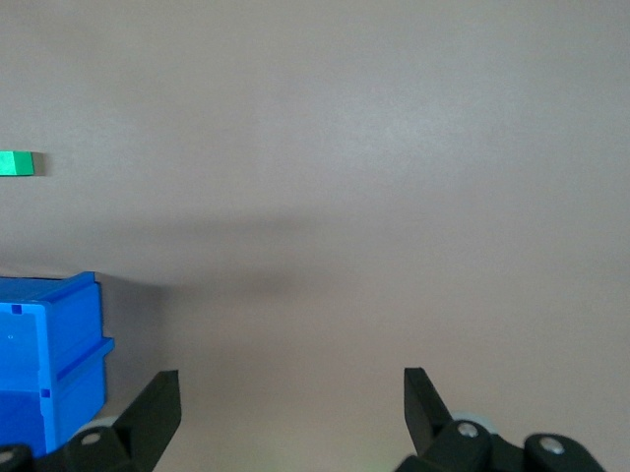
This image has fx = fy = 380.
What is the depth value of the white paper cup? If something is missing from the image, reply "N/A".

N/A

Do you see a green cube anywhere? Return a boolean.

true

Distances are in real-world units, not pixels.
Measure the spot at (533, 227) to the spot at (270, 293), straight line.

about 422mm

